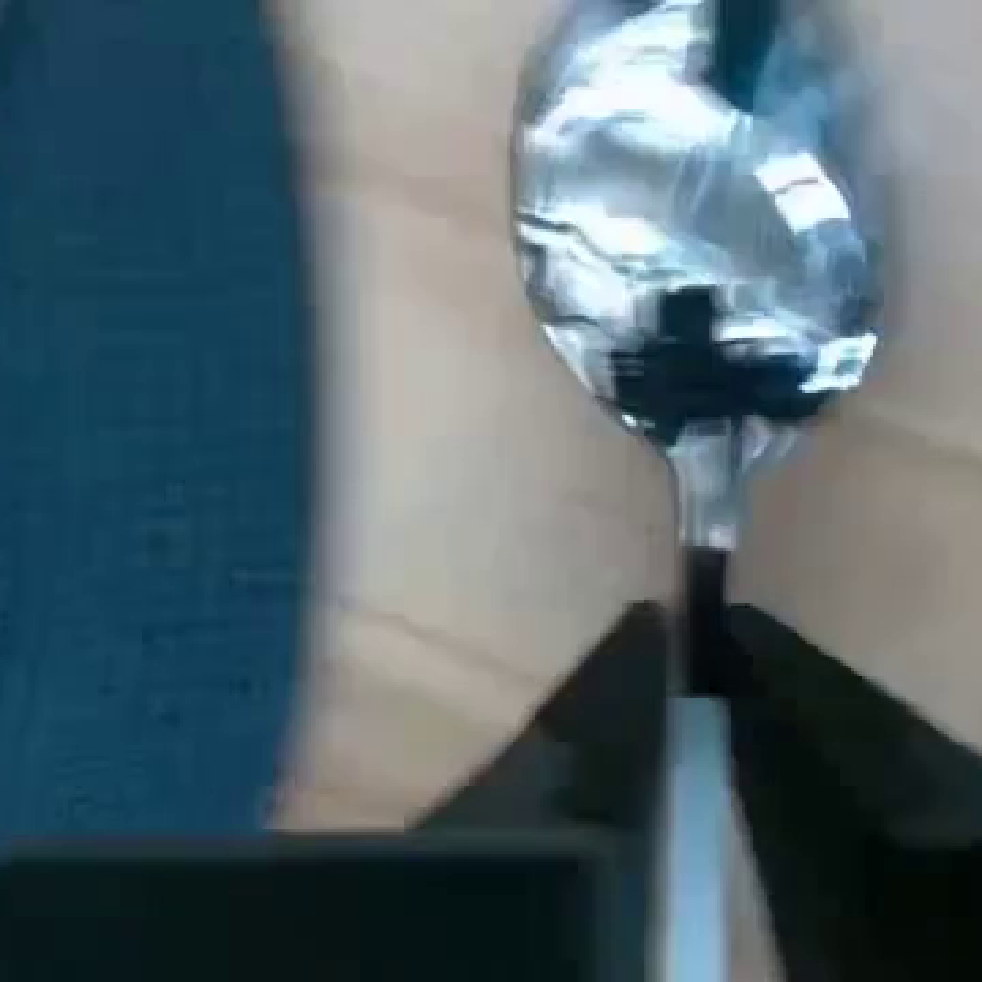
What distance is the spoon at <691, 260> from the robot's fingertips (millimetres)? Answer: The fingertips are 46 mm from the spoon at <691, 260>.
